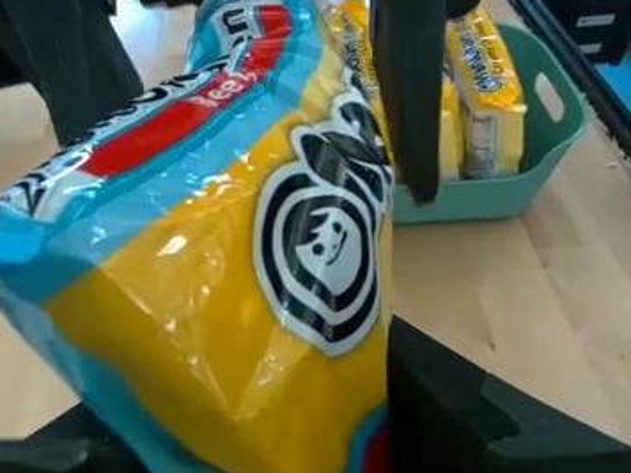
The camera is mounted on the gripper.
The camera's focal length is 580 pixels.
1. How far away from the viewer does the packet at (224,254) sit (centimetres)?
About 6.2 centimetres from the camera.
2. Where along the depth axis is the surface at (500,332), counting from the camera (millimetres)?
The depth is 367 millimetres.
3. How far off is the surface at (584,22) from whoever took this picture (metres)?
About 0.806 metres.
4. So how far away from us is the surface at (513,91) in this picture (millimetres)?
Its depth is about 346 millimetres.
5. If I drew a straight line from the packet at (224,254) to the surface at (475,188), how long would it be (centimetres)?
Straight line: 34.3 centimetres.
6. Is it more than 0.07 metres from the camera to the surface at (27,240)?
no
